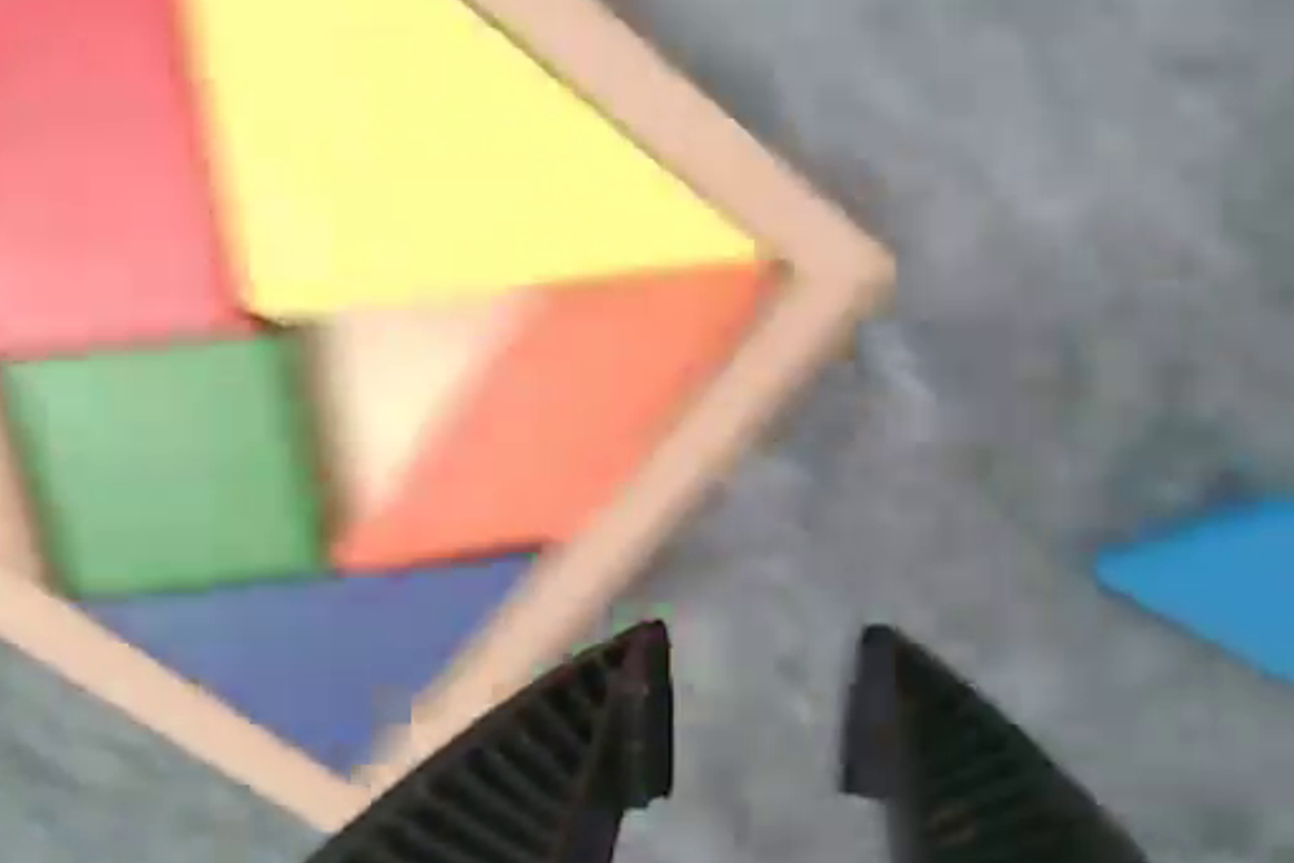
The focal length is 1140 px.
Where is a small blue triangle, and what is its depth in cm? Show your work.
Location: (1227, 584)
Edges: (1213, 643), (1290, 499)
Span in the image = √((1290 − 1213)² + (643 − 499)²) = 163 px
Real span ≈ 2.4 cm
Depth = focal length × real span ÷ span in the image = 1140 × 2.4 ÷ 163 = 16.8 cm
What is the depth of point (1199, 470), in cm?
17.4
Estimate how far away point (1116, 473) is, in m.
0.17
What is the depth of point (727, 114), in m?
0.15
